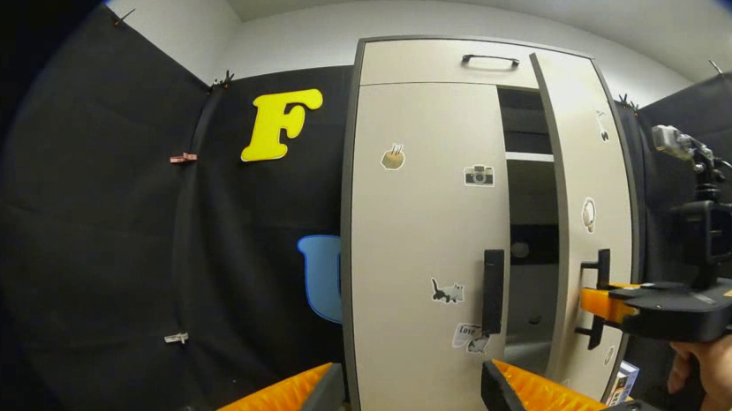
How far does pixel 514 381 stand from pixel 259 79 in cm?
125.3

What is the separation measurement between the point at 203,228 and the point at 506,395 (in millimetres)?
1023

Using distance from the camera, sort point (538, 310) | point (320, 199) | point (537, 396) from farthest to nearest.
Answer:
point (320, 199), point (538, 310), point (537, 396)

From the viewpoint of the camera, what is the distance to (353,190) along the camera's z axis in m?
0.459

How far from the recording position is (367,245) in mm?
441

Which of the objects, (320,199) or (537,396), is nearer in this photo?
(537,396)

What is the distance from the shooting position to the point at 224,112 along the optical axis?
3.179 ft

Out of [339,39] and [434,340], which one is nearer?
[434,340]

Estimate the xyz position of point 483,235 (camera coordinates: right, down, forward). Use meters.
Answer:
(0.182, 0.052, 0.410)

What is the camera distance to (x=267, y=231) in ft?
2.929

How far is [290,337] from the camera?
840mm

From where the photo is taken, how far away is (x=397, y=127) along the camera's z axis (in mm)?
468

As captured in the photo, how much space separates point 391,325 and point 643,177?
43.38 inches

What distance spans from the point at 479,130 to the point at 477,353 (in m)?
0.433

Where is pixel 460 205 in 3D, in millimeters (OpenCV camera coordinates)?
(147, -2, 425)

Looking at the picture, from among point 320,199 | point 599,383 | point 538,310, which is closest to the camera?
point 599,383

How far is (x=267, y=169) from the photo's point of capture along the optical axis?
924 mm

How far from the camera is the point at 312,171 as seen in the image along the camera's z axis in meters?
0.909

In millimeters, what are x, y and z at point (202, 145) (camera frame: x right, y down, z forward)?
(-631, -275, 933)

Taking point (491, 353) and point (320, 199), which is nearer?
point (491, 353)

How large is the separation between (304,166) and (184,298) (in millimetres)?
688

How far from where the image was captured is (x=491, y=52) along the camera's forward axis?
0.471m

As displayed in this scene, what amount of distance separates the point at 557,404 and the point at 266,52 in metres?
1.436
